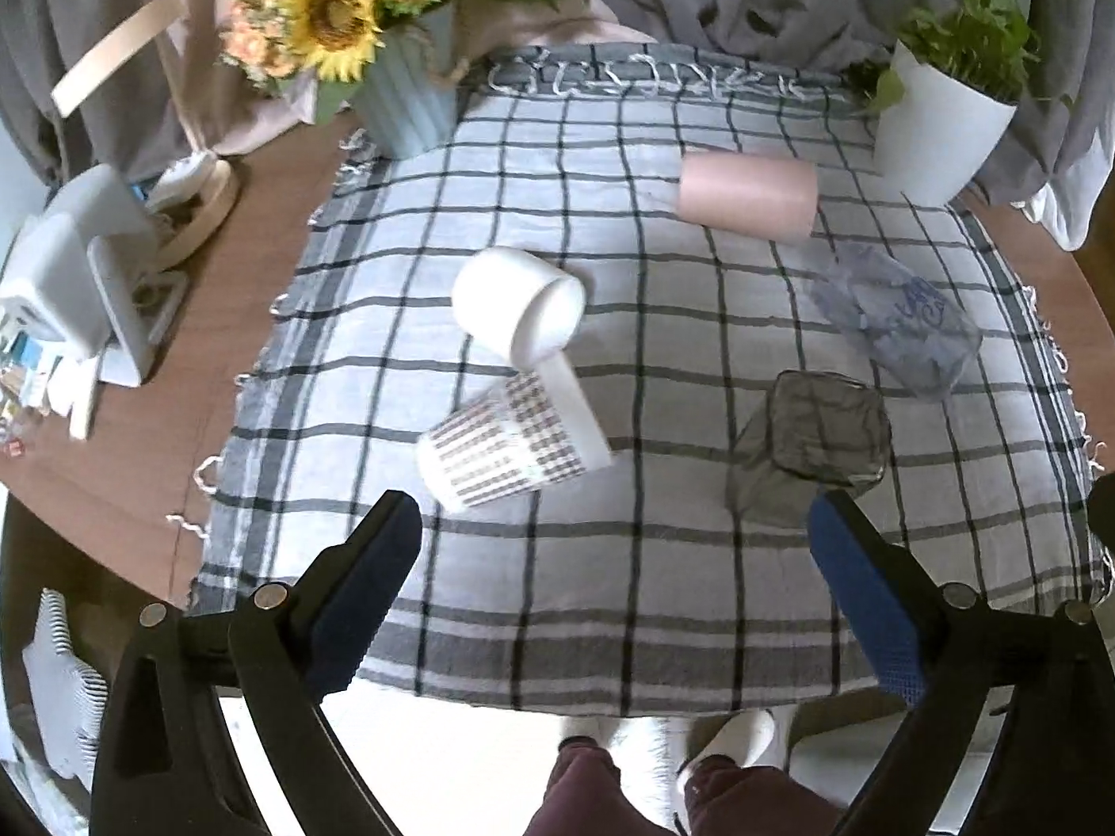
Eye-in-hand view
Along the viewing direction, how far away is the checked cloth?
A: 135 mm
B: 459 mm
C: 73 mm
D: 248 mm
D: 248 mm
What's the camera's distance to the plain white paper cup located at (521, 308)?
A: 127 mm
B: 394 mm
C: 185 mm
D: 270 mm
D: 270 mm
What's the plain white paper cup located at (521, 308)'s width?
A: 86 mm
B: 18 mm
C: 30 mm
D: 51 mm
A: 86 mm
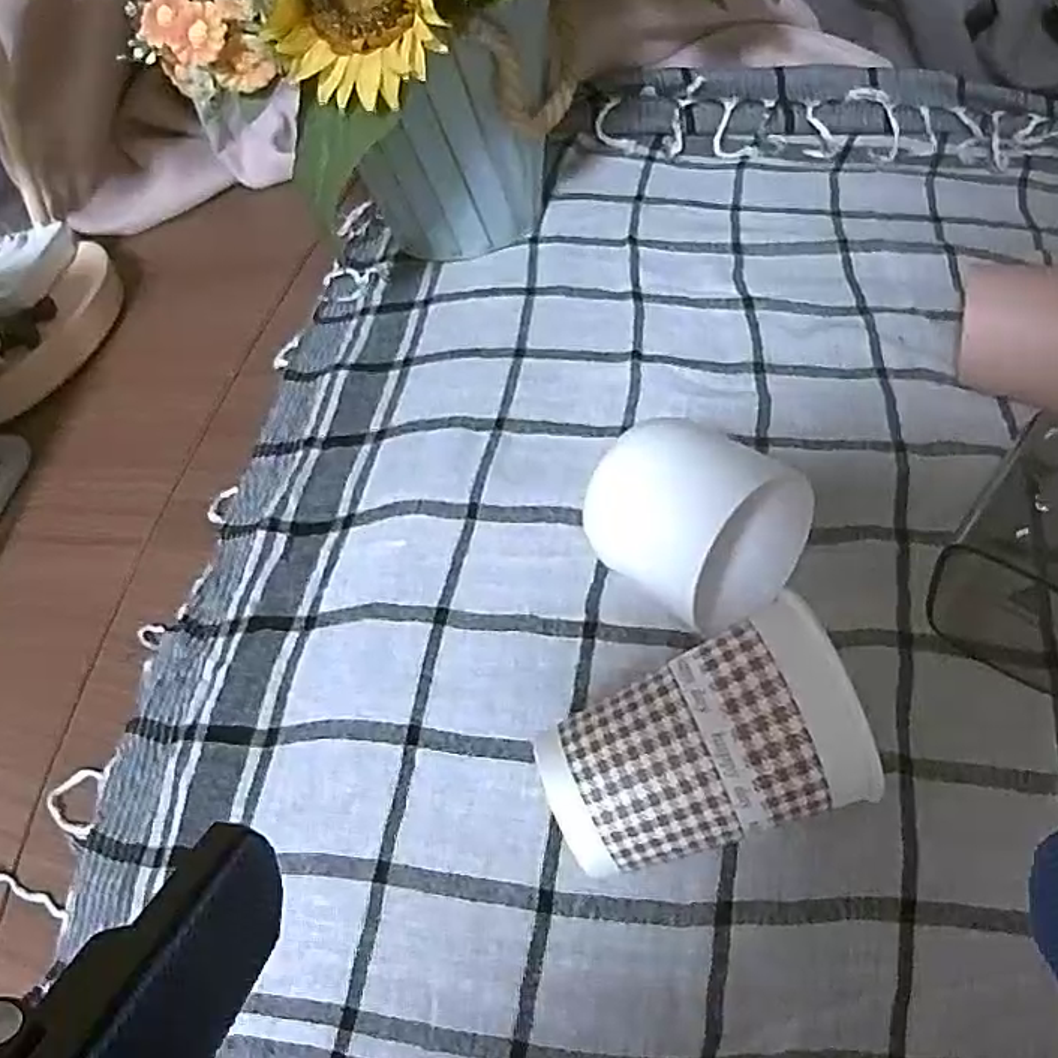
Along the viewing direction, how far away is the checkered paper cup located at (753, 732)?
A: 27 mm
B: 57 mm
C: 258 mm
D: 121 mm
C: 258 mm
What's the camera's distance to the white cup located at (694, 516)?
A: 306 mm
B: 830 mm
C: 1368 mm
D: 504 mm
A: 306 mm
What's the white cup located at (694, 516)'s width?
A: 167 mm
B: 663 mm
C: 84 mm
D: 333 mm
C: 84 mm
